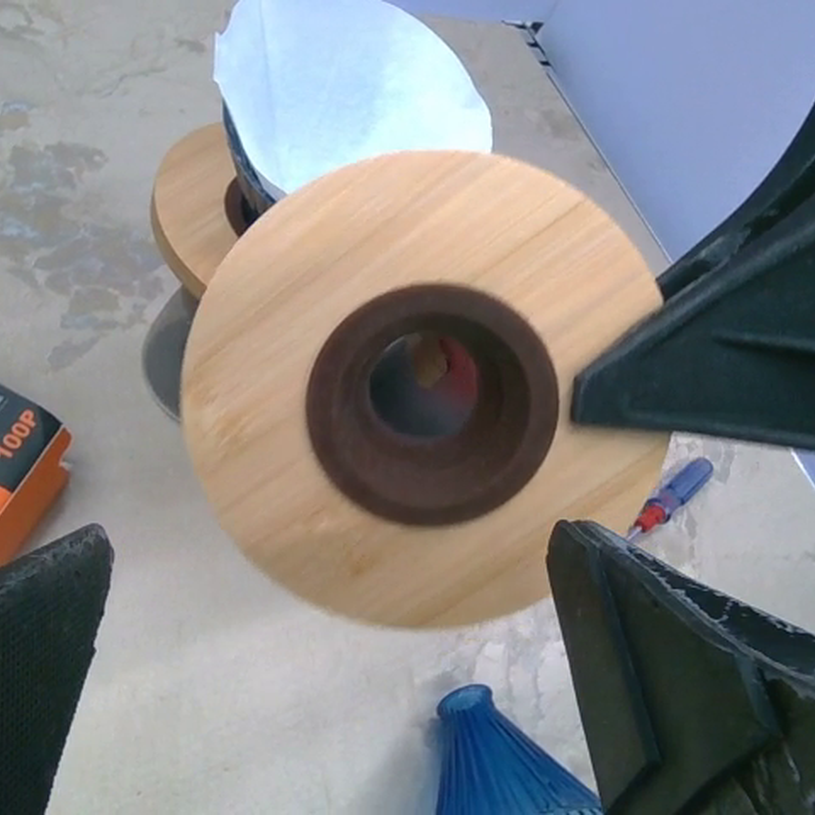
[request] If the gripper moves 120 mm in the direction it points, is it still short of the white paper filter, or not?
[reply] yes
